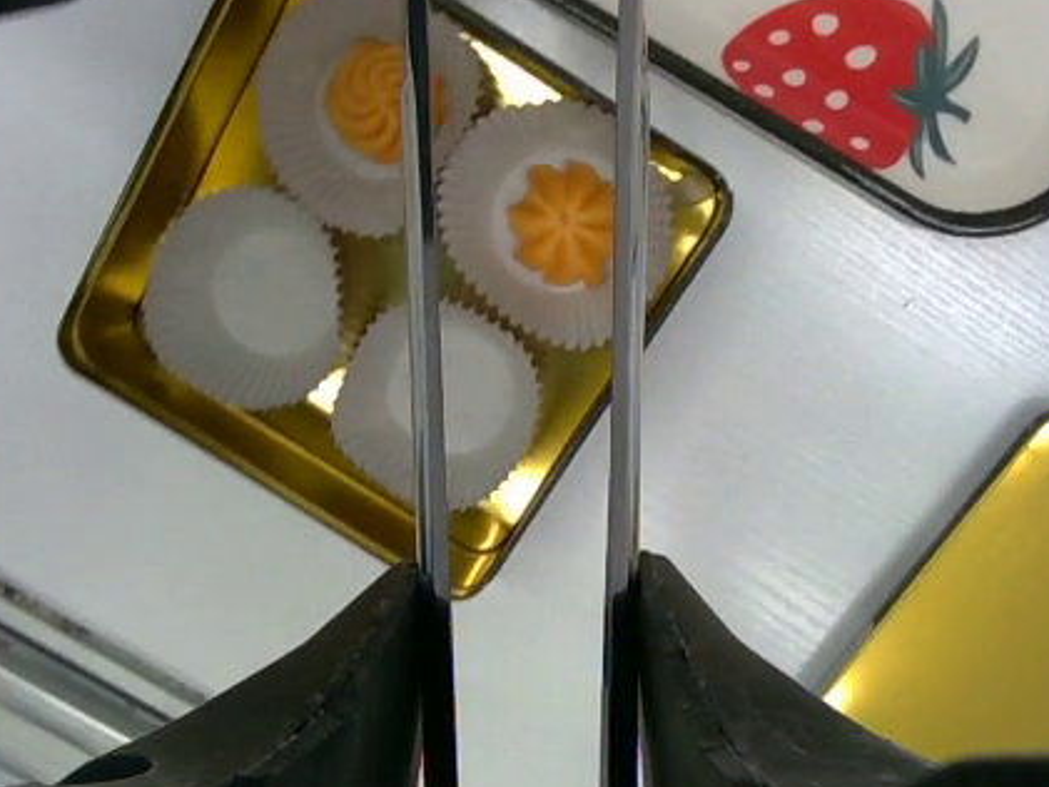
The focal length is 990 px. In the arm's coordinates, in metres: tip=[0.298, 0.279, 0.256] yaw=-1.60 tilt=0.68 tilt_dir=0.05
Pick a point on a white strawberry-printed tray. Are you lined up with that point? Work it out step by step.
White strawberry-printed tray: pixel (953, 21)
Going straight down, the gripper lands at: (595, 394)
Offset right in the image ≈ 0.121 m
Offset up in the image ≈ 0.124 m
Image right, in the arm's axes = (cos(yaw), sin(yaw)) = (cos(-1.60), sin(-1.60)) = (-0.029, -1.000)
Image up, in the arm's axes = (-sin(yaw), cos(yaw)) = (1.000, -0.029)
Move = offset right × image right + offset up × image up = 0.121 × (-0.029, -1.000) + 0.124 × (1.000, -0.029) = (0.120, -0.125) m
Target = tip + move = (0.298, 0.279) + (0.120, -0.125) = (0.418, 0.154) m
Length of the move = √(0.120² + (-0.125)²) = 0.173 m
Lined up (within 0.02 m)? 0.173 ≥ 0.02, so no
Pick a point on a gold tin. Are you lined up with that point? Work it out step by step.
Gold tin: pixel (205, 150)
Going straight down, the gripper lands at: (595, 394)
Offset right in the image ≈ -0.130 m
Offset up in the image ≈ 0.085 m
Image right, in the arm's axes = (cos(yaw), sin(yaw)) = (cos(-1.60), sin(-1.60)) = (-0.029, -1.000)
Image up, in the arm's axes = (-sin(yaw), cos(yaw)) = (1.000, -0.029)
Move = offset right × image right + offset up × image up = -0.130 × (-0.029, -1.000) + 0.085 × (1.000, -0.029) = (0.089, 0.128) m
Target = tip + move = (0.298, 0.279) + (0.089, 0.128) = (0.387, 0.407) m
Length of the move = √(0.089² + 0.128²) = 0.156 m
Lined up (within 0.02 m)? 0.156 ≥ 0.02, so no
